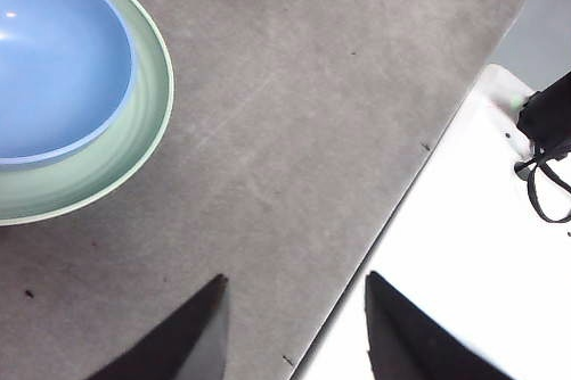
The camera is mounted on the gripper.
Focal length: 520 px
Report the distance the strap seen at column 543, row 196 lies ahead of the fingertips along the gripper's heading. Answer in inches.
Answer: 13.2 inches
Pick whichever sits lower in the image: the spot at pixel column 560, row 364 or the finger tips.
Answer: the spot at pixel column 560, row 364
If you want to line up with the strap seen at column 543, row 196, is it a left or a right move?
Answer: right
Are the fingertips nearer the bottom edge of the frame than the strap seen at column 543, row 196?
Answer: yes
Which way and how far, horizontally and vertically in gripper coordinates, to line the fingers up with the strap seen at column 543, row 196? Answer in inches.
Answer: right 8.9 inches and down 4.9 inches
